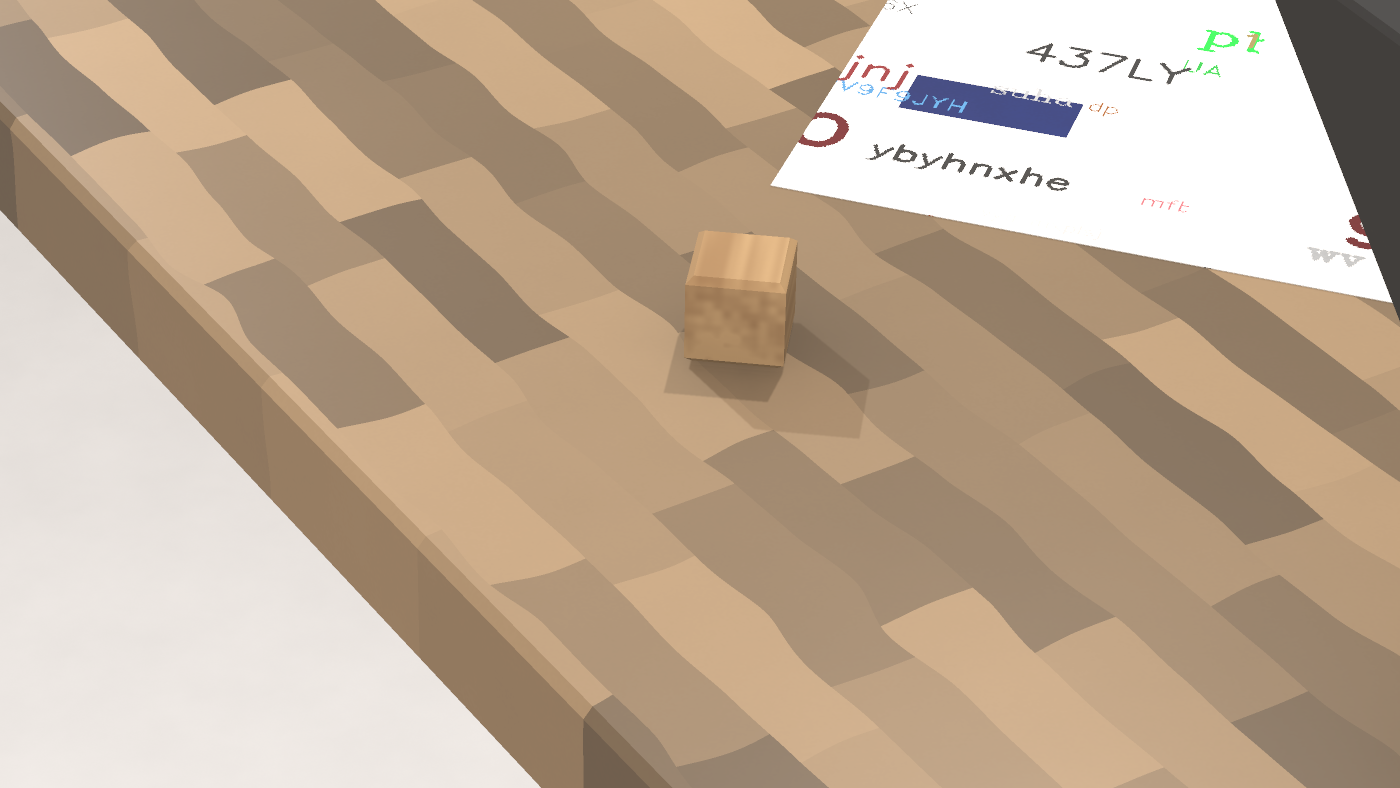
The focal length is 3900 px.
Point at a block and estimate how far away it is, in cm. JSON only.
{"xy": [740, 299], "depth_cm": 76.6}
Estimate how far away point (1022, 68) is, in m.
0.879
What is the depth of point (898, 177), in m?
0.838
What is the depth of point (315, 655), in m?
2.112
